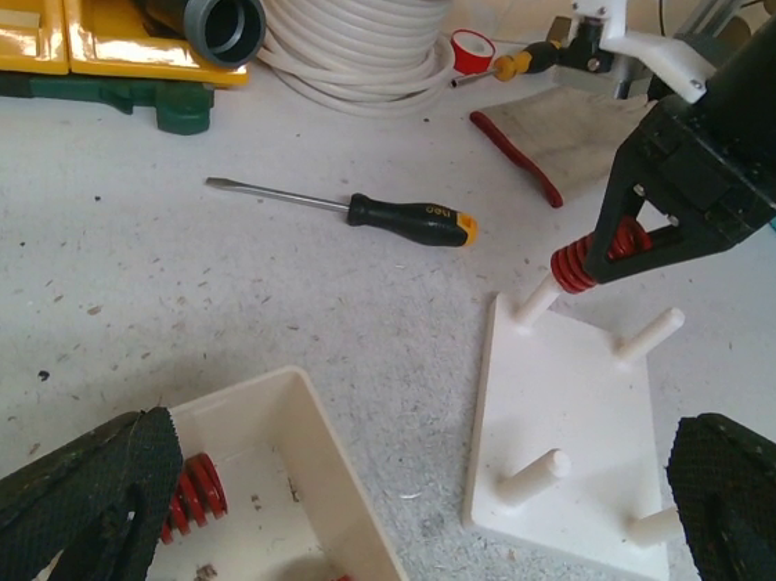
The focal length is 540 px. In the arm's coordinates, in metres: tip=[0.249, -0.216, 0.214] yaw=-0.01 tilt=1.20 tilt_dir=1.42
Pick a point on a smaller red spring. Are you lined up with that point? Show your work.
Smaller red spring: at (631, 241)
Going straight down, the gripper lands: below the image
Offset right in the image: about 0.118 m
Offset up in the image: about 0.134 m
Image right, in the arm's axes = (cos(yaw), sin(yaw)) = (cos(-0.01), sin(-0.01)) = (1.000, -0.010)
Image up, in the arm's axes = (-sin(yaw), cos(yaw)) = (0.010, 1.000)
Move = offset right * image right + offset up * image up = 0.118 * (1.000, -0.010) + 0.134 * (0.010, 1.000) = (0.119, 0.133) m
Goal = tip + move = (0.249, -0.216) + (0.119, 0.133) = (0.368, -0.083) m
Length of the move = sqrt(0.119^2 + 0.133^2) = 0.178 m
Lined up (within 0.02 m)? 0.178 >= 0.02, so no
